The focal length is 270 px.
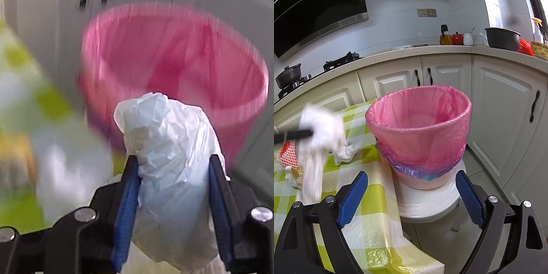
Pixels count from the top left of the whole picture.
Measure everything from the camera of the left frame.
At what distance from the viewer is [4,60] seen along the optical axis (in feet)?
1.166

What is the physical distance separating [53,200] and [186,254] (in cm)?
13.1

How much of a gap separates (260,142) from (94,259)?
82.6 cm

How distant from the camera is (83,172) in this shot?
0.765 feet

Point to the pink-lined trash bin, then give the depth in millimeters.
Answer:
[175,67], 454 millimeters

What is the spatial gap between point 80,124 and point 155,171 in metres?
0.214

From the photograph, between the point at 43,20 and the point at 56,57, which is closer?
the point at 43,20

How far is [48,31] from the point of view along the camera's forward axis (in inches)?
21.84

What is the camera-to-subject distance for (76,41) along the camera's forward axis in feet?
2.089

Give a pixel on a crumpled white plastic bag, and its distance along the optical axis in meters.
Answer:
[175, 173], 0.109 meters

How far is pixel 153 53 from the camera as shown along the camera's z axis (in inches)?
17.14

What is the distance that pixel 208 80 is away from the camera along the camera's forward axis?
429 millimetres

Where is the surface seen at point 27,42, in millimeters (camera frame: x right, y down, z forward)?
(-244, -194, 533)

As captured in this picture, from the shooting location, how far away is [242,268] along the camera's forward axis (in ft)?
0.213

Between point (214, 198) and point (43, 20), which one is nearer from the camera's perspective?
point (214, 198)

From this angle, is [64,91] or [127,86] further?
[64,91]

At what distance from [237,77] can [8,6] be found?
1.433 ft

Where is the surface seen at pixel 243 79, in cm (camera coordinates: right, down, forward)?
(15.1, -8.0, 36.1)

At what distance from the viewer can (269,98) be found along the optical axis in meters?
0.695
